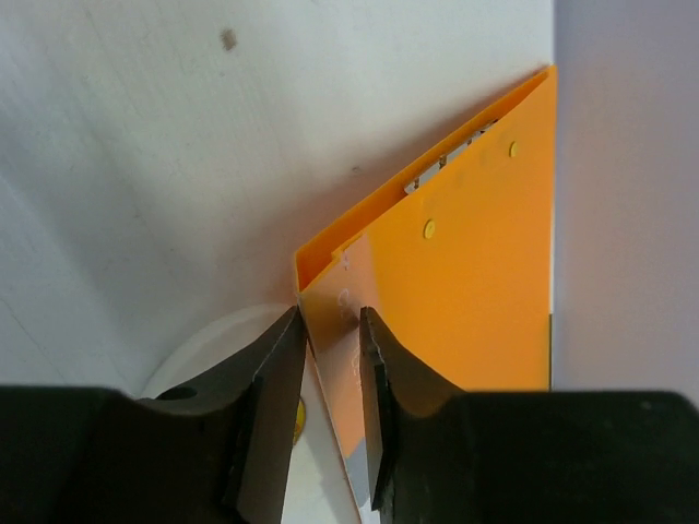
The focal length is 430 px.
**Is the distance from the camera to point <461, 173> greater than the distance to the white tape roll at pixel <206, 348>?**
yes

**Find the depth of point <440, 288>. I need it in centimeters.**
23 cm

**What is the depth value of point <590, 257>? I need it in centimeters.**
33 cm

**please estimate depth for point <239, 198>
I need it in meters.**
0.16 m

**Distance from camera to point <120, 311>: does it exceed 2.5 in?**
yes

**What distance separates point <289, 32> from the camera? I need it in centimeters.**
15 cm

